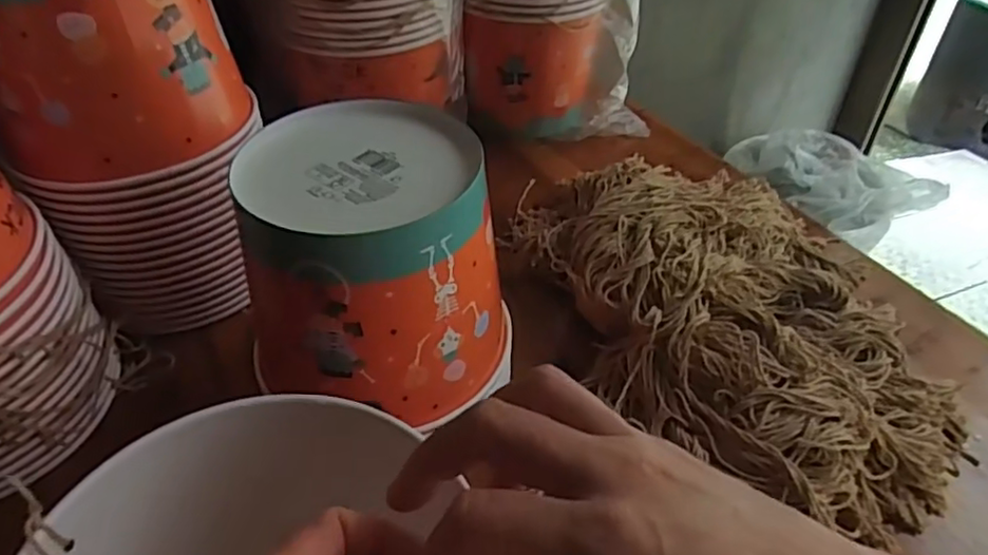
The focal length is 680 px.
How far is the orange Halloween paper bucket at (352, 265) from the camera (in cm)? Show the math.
Edge pixels: (423, 104), (423, 432)
True size ≈ 18.5 cm
Apparent size = 432 − 104 = 328 px
Distance = focal length × true size ÷ apparent size = 680 × 18.5 ÷ 328 = 38.4 cm
